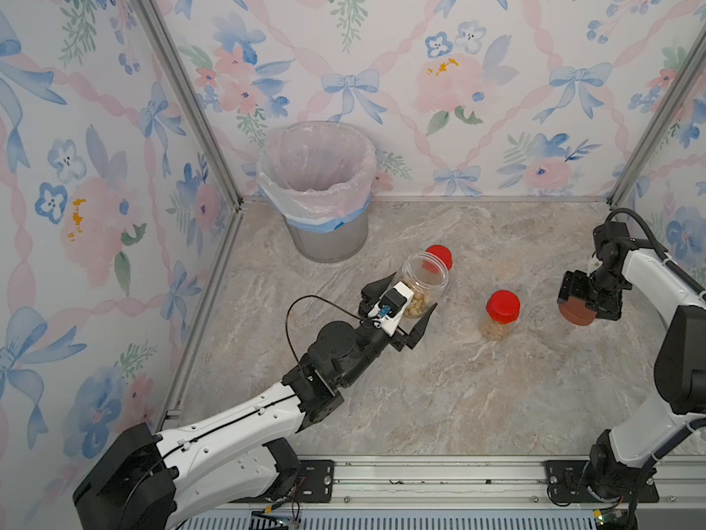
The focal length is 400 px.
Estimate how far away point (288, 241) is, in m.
1.10
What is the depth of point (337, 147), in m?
1.01
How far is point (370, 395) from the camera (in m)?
0.86
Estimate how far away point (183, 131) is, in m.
1.00
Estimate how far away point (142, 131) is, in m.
0.83
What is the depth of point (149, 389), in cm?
85.8
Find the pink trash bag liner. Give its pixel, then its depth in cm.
(319, 176), 106.9 cm
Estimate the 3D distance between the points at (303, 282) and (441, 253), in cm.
37.8
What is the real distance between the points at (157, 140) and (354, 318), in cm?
65.6
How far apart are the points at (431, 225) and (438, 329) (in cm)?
33.3
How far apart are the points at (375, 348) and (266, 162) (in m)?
0.55
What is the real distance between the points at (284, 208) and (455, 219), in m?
0.51
